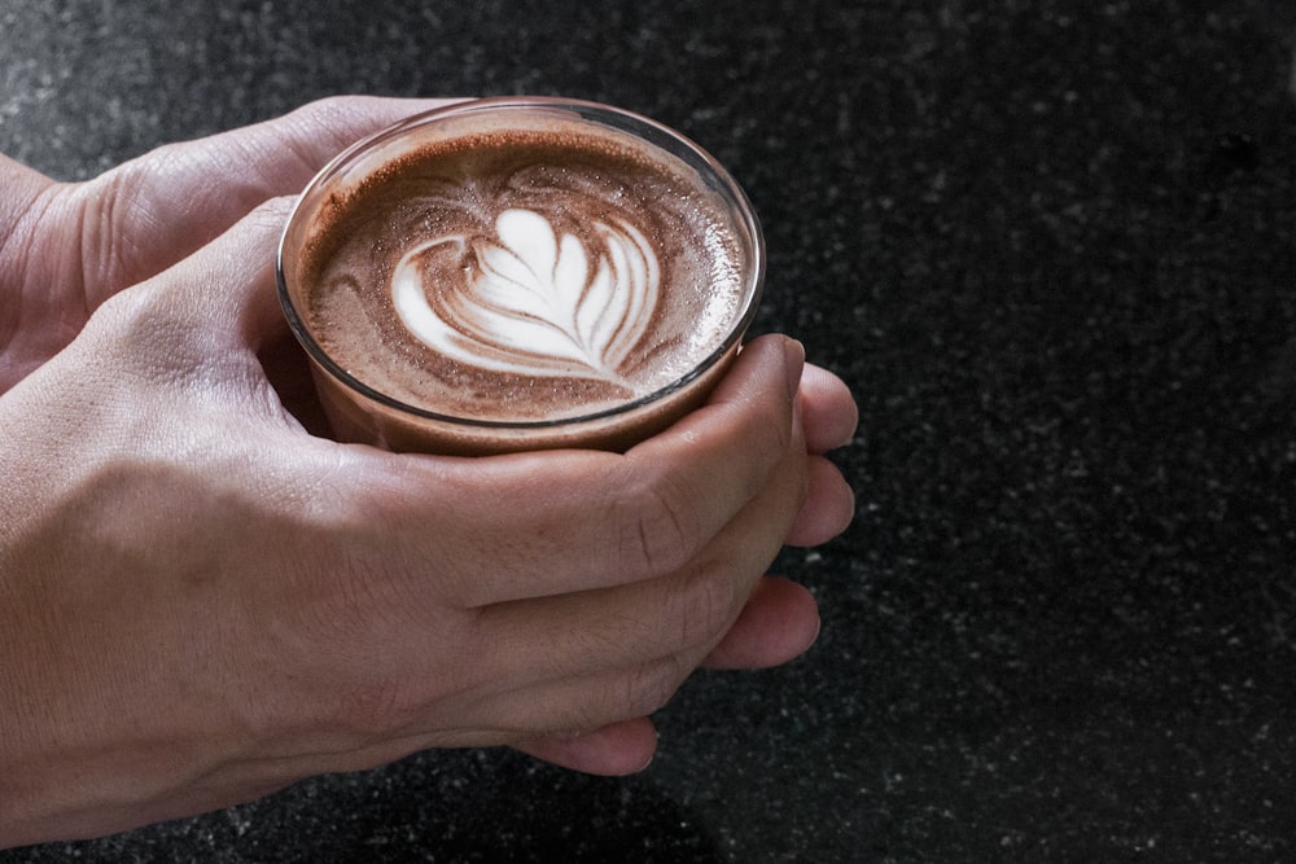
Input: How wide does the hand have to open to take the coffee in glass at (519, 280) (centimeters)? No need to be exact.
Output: 9
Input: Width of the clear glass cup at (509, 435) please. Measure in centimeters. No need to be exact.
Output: 8
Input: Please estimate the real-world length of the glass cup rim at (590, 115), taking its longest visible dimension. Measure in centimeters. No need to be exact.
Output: 9
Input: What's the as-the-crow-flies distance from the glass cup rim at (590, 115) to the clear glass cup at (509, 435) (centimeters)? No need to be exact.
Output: 9
